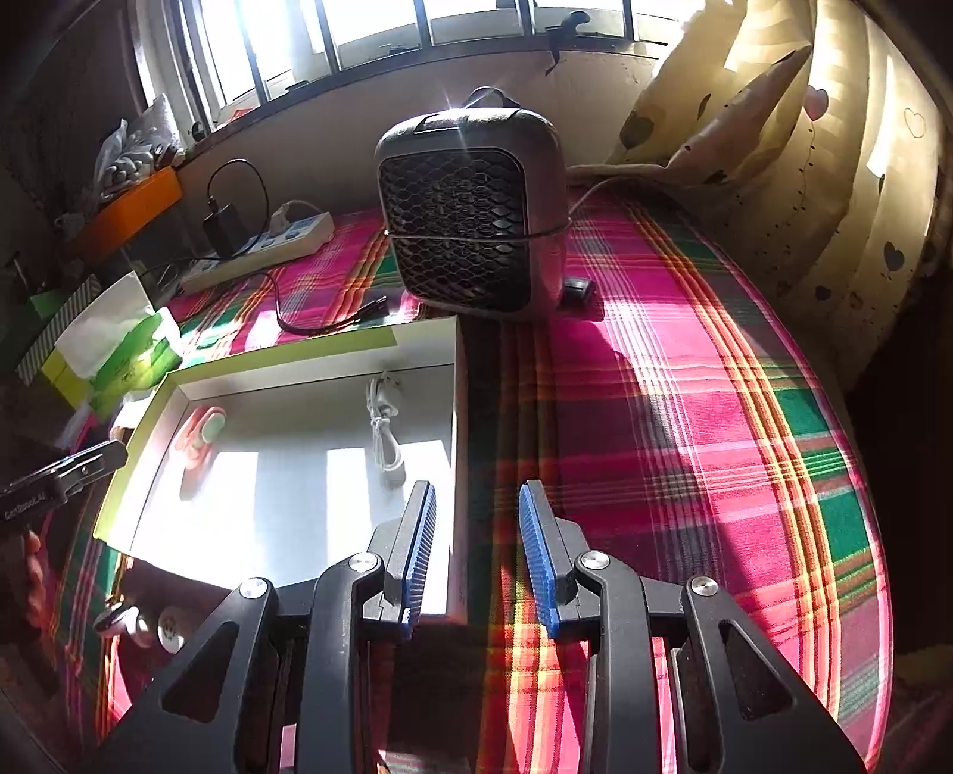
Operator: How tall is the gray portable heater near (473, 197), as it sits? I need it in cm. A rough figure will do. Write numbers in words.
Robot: thirteen centimetres
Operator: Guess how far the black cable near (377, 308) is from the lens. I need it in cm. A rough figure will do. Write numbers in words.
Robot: twenty-seven centimetres
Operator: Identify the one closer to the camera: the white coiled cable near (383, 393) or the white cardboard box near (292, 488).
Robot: the white cardboard box
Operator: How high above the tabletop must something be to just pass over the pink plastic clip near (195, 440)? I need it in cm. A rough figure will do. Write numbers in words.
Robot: two centimetres
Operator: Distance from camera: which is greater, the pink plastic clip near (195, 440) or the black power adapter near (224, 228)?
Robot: the black power adapter
